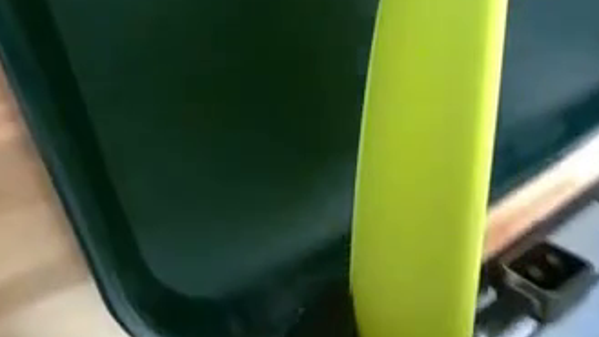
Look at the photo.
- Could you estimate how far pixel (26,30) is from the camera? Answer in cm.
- 18.8 cm
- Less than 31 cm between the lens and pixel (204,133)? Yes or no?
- yes
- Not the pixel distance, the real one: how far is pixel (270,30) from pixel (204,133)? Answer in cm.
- 5.0 cm
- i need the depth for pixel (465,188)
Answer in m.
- 0.068 m
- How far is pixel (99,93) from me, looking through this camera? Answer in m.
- 0.212 m
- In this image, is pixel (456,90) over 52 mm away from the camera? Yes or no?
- yes
